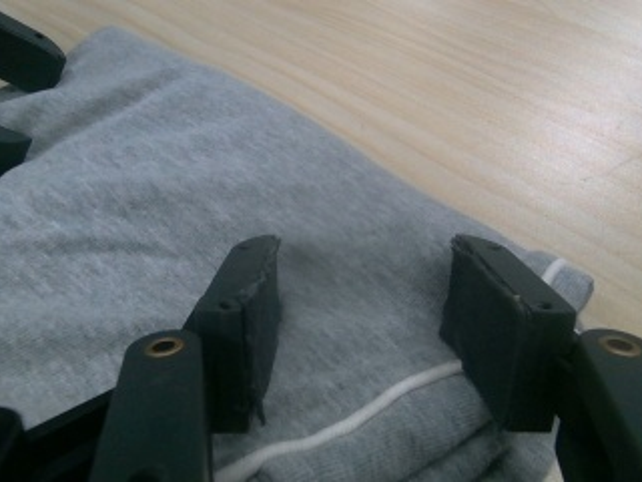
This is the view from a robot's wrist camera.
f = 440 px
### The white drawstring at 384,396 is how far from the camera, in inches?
Around 3.5 inches.

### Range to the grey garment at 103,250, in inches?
It's roughly 4.4 inches from the lens.

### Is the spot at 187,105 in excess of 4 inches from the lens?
Yes

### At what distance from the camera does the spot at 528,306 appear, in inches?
About 2.7 inches.

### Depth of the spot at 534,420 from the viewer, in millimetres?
Estimated at 72 millimetres.

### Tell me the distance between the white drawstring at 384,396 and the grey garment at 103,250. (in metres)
My estimate is 0.079 metres.

